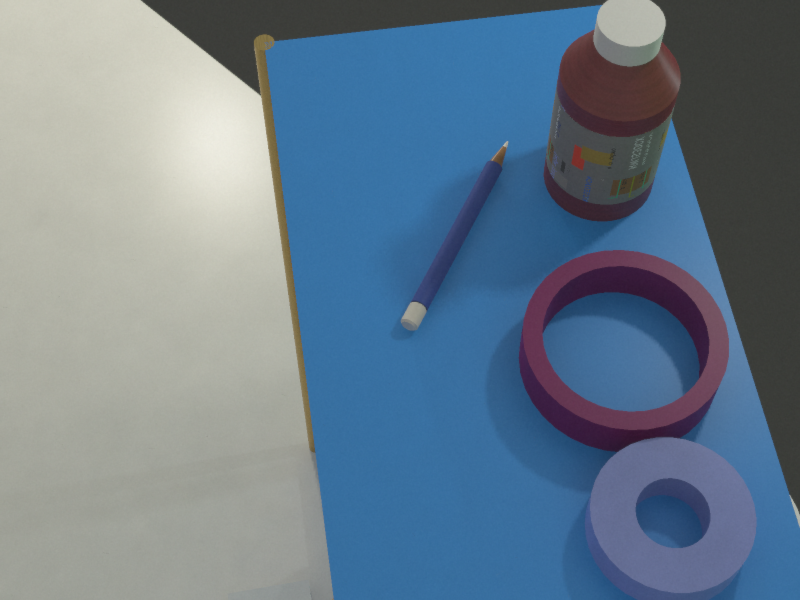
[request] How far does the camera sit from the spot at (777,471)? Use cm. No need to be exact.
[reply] 61
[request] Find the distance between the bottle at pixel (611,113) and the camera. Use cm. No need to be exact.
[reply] 61
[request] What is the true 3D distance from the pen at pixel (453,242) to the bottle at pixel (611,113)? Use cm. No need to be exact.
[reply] 10
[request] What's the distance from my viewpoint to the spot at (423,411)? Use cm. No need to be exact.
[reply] 63
